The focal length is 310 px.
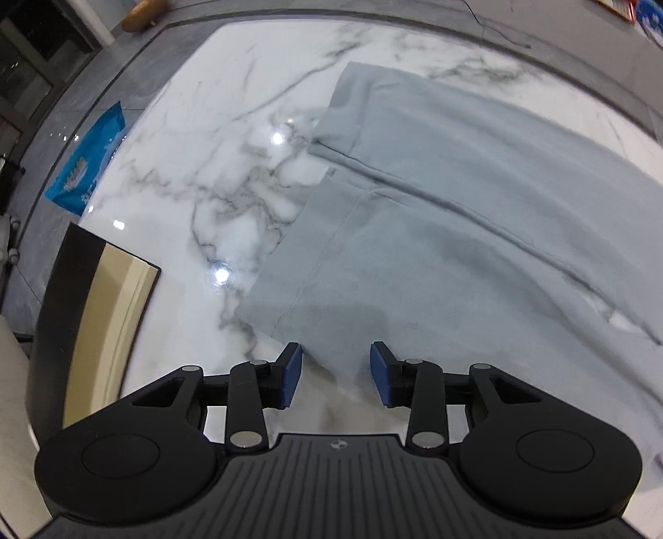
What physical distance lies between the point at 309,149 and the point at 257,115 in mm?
65

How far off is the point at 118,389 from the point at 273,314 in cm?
14.3

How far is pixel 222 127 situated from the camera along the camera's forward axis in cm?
23.4

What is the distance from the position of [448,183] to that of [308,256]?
0.360 ft

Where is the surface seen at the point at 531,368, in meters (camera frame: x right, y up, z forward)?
(0.125, -0.060, 0.164)

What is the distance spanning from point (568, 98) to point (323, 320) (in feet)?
1.052

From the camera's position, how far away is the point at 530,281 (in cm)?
17.8

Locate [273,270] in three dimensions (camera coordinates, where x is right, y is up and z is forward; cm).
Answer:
(-4.1, 0.3, 19.5)

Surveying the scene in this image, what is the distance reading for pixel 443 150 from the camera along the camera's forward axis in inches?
8.18

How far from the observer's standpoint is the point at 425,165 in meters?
0.206

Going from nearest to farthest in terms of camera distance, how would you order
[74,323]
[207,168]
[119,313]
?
1. [74,323]
2. [119,313]
3. [207,168]

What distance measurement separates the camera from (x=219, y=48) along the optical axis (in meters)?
0.278

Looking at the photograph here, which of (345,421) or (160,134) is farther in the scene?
(160,134)

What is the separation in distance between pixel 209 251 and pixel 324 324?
0.313 ft

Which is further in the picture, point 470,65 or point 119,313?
point 470,65

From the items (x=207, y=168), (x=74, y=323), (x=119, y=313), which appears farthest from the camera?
(x=207, y=168)

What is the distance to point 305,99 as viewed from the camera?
0.765ft

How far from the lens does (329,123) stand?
0.734 ft

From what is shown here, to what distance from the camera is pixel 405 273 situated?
0.622 ft

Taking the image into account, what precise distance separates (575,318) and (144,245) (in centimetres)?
32.8

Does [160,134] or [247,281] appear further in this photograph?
[160,134]

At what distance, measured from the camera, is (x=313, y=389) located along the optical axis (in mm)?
176

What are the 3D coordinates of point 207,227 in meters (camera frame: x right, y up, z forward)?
(-0.094, 0.035, 0.208)
